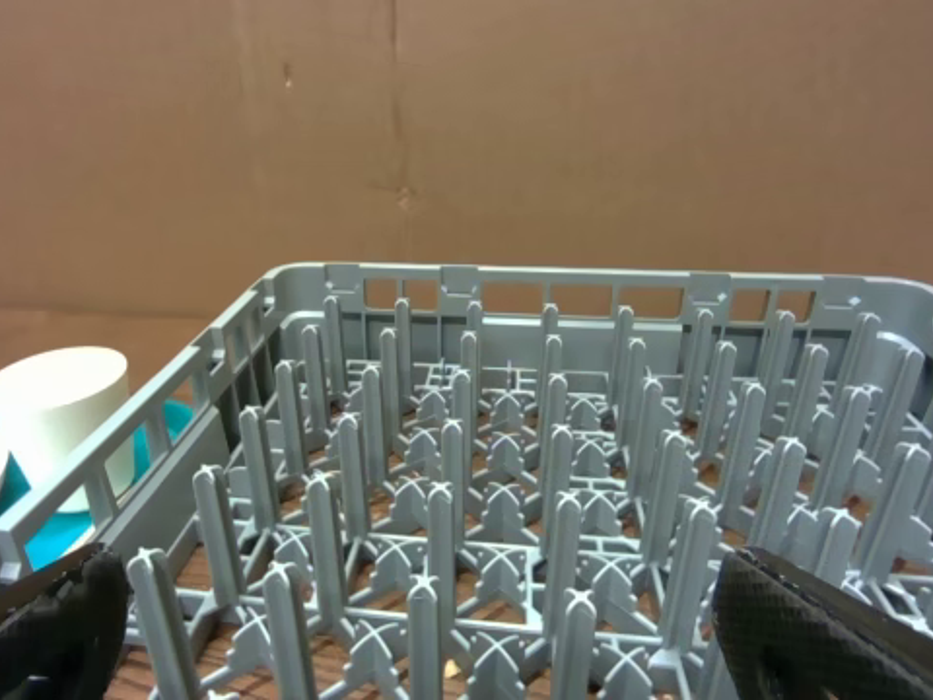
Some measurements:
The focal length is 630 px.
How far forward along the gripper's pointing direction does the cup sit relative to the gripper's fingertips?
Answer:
About 24.5 cm, forward only.
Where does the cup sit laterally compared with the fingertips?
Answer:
Approximately 21.5 cm to the left.
